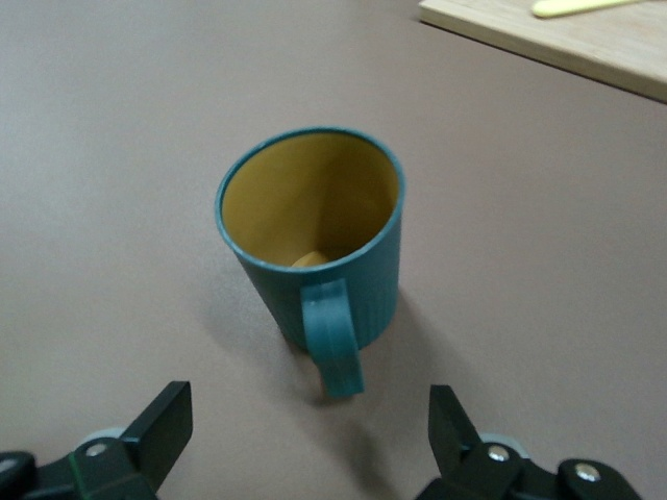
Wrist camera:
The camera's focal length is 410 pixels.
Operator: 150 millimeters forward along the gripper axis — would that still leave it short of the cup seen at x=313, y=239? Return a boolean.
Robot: False
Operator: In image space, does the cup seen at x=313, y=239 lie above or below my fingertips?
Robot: Above
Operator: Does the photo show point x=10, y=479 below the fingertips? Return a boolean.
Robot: True
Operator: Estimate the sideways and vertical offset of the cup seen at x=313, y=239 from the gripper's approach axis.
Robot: 5 millimeters to the left / 64 millimeters up
